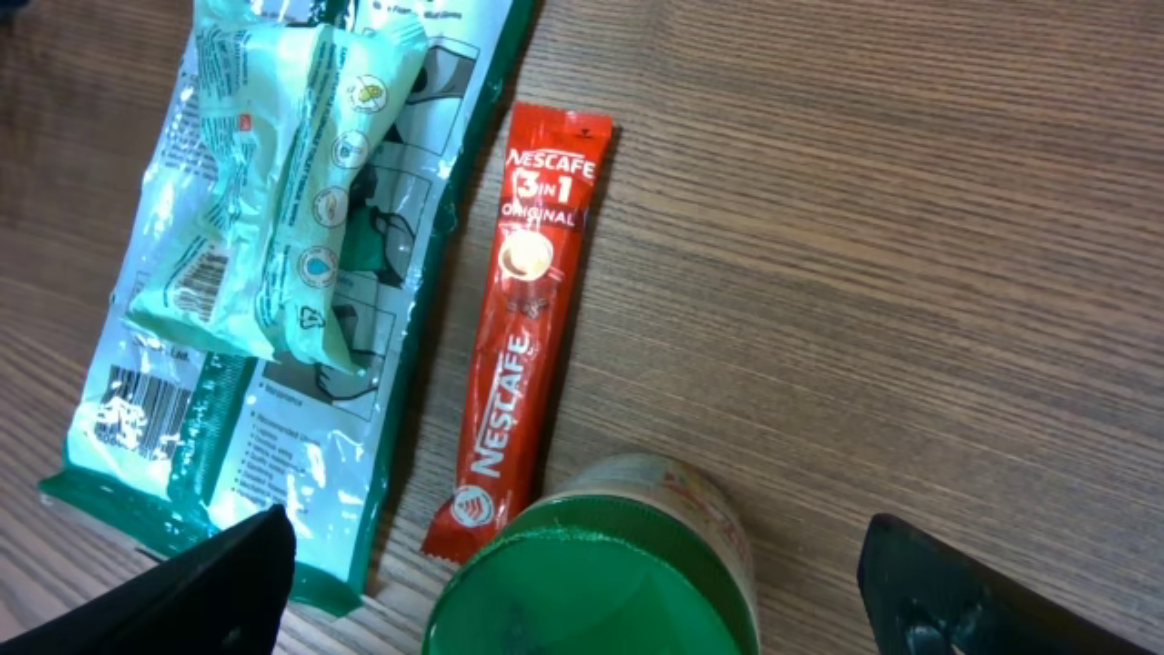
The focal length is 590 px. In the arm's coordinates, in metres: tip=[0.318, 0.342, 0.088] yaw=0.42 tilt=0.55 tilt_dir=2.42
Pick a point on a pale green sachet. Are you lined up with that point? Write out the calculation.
Pale green sachet: at (304, 88)
Where the gripper would land: (604, 509)
Offset right in the image ≈ -0.103 m
Offset up in the image ≈ 0.114 m
Image right, in the arm's axes = (cos(yaw), sin(yaw)) = (cos(0.42), sin(0.42)) = (0.913, 0.408)
Image up, in the arm's axes = (-sin(yaw), cos(yaw)) = (-0.408, 0.913)
Move = offset right × image right + offset up × image up = -0.103 × (0.913, 0.408) + 0.114 × (-0.408, 0.913) = (-0.141, 0.062) m
New position = tip + move = (0.318, 0.342) + (-0.141, 0.062) = (0.177, 0.404) m
Length of the move = √((-0.141)² + 0.062²) = 0.154 m
Lined up (within 0.02 m)? 0.154 ≥ 0.02, so no
